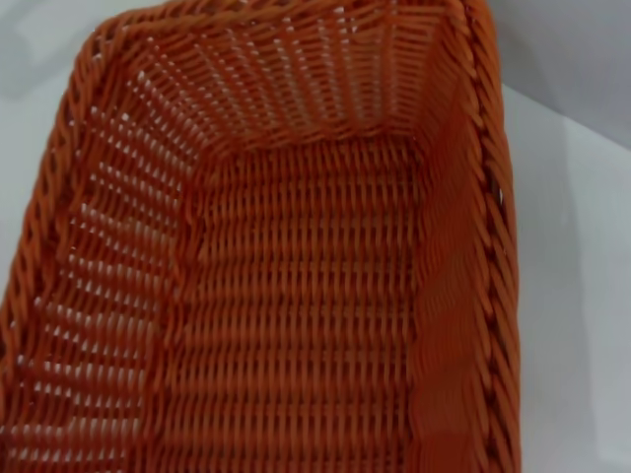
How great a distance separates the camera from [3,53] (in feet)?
1.510

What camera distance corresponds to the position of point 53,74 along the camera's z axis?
17.16 inches

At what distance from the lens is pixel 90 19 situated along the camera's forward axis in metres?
0.448

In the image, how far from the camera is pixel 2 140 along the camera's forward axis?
42.5 cm

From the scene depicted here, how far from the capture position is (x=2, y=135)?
0.426 meters

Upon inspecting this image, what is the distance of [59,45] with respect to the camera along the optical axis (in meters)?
0.446
